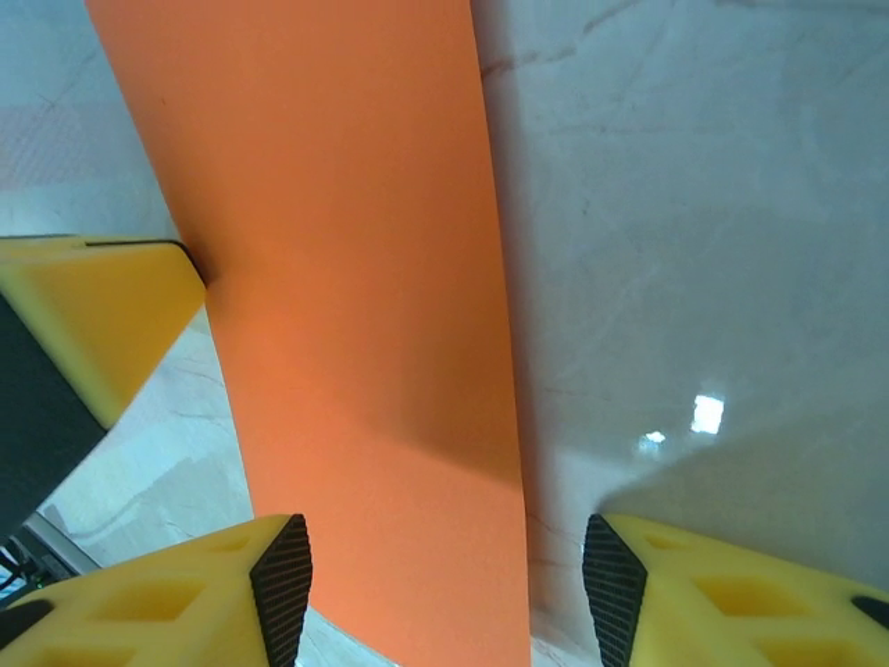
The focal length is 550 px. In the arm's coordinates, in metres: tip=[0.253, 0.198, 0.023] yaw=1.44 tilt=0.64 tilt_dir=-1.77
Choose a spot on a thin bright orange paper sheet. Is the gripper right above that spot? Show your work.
Thin bright orange paper sheet: pixel (313, 131)
Going straight down, the gripper lands at: (490, 495)
Error right in the image ≈ -0.037 m
Error up in the image ≈ 0.064 m
Image right, in the arm's axes = (cos(yaw), sin(yaw)) = (cos(1.44), sin(1.44)) = (0.130, 0.991)
Image up, in the arm's axes = (-sin(yaw), cos(yaw)) = (-0.991, 0.130)
Move = error right × image right + error up × image up = -0.037 × (0.130, 0.991) + 0.064 × (-0.991, 0.130) = (-0.068, -0.028) m
Target = tip + move = (0.253, 0.198) + (-0.068, -0.028) = (0.185, 0.170) m
Distance to move = √((-0.068)² + (-0.028)²) = 0.074 m
Lined up (within 0.02 m)? 0.074 ≥ 0.02, so no
